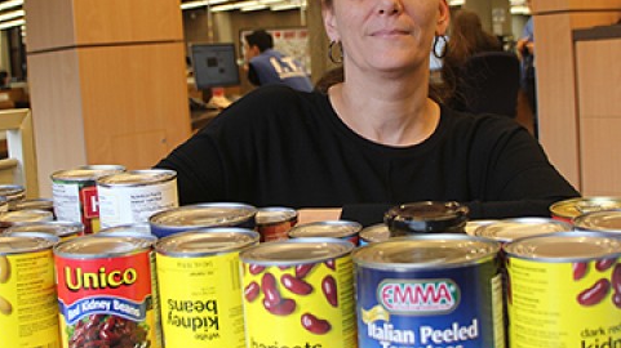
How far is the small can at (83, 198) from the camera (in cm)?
115.1
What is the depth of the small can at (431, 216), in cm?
79.4
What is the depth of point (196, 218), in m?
0.93
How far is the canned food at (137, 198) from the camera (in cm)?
101.4
